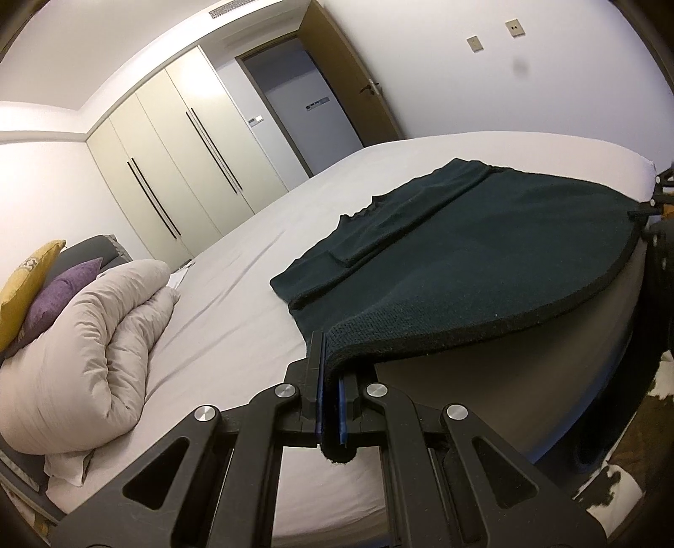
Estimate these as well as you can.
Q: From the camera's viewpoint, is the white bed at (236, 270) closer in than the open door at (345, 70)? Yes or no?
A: yes
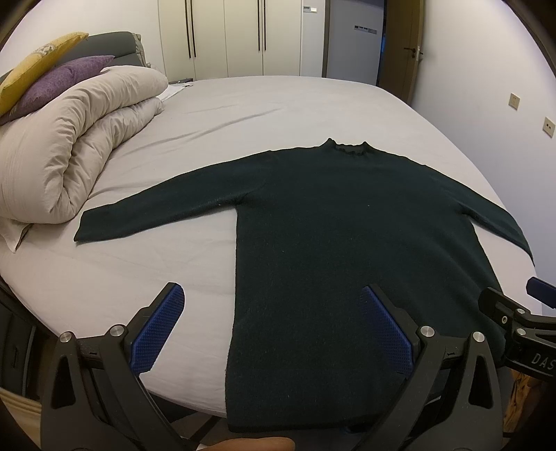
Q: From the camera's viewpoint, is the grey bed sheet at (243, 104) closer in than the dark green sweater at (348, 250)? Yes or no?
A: no
